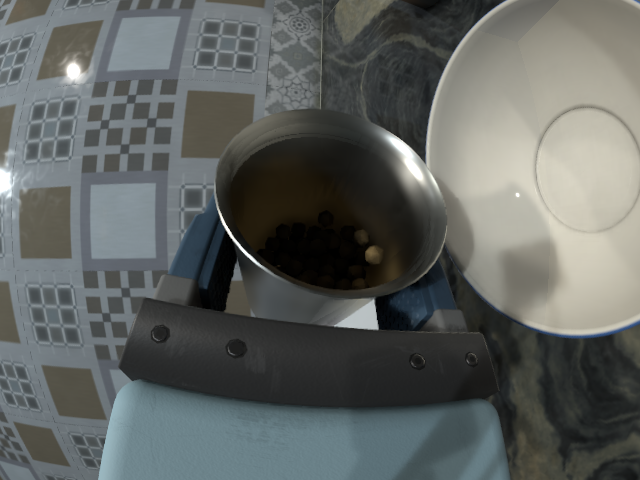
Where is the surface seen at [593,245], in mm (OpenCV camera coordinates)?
(138, 3, 102)

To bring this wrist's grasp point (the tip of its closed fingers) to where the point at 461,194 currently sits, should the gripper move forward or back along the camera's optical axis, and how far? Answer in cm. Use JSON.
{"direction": "forward", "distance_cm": 2.2}

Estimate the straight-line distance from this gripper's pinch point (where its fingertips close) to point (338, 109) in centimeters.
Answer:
33.6

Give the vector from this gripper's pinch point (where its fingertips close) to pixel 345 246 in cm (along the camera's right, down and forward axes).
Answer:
(1.5, 0.7, 0.5)

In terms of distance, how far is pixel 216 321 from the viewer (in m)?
0.062

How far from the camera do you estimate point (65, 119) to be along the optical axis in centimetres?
30.9

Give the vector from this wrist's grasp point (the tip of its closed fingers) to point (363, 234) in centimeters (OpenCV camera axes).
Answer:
(2.3, 0.2, 0.2)

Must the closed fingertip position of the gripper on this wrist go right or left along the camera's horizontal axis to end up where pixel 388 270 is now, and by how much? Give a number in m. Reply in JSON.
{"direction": "right", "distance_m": 0.030}

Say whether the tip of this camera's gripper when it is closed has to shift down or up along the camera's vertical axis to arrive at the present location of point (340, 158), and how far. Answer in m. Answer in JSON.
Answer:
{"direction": "up", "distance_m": 0.030}

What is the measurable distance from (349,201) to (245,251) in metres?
0.079

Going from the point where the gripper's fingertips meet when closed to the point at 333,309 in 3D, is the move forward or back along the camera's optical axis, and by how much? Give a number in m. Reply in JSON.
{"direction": "back", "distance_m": 0.042}

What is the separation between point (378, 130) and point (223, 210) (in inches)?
2.66

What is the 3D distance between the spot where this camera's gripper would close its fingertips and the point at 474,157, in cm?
10.7

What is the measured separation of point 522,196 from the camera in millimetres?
142

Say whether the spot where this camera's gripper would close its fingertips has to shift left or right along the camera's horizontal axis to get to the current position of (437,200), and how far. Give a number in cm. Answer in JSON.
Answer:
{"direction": "right", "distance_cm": 4.3}

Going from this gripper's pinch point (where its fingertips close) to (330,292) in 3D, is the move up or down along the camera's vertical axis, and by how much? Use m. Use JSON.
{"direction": "down", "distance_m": 0.017}

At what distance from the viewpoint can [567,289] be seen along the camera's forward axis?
101 millimetres

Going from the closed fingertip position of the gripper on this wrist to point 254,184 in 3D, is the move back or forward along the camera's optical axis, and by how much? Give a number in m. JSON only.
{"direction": "back", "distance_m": 0.019}

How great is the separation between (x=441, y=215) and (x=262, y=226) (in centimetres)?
8.7

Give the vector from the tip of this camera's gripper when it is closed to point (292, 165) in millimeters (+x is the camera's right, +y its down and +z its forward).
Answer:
(-9, -27, -10)
